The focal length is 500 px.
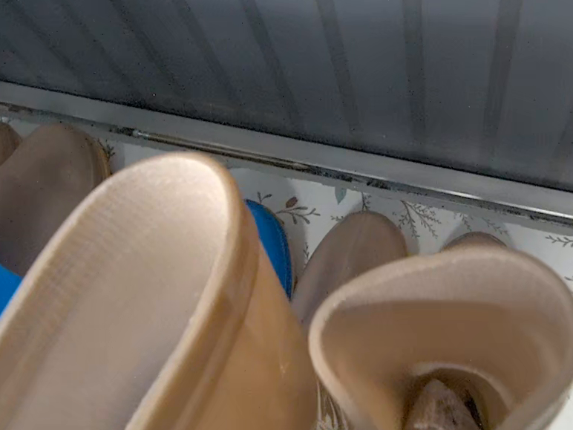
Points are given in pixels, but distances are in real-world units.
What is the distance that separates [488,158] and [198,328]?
1.110 ft

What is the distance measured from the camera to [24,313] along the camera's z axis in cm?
12.0

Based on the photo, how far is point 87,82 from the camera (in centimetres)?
53.4

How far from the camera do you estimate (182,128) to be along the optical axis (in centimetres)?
49.8

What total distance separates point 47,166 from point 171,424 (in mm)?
381

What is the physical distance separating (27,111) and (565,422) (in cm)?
55.1

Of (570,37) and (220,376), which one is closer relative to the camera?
(220,376)

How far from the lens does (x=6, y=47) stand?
53.0cm

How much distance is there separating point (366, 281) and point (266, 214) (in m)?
0.29

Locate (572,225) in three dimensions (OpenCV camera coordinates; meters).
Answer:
(0.223, 0.008, 0.351)

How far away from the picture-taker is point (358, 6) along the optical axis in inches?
11.90

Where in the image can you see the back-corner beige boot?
(444,303)

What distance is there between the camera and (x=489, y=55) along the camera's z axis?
0.29m

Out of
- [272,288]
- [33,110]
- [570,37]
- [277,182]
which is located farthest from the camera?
[33,110]

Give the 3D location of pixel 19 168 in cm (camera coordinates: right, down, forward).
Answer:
(-20.0, -3.4, 44.7)

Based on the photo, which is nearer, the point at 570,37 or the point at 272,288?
the point at 272,288

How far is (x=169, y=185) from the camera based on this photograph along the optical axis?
122 mm

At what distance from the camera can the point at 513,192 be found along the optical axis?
37.6 centimetres
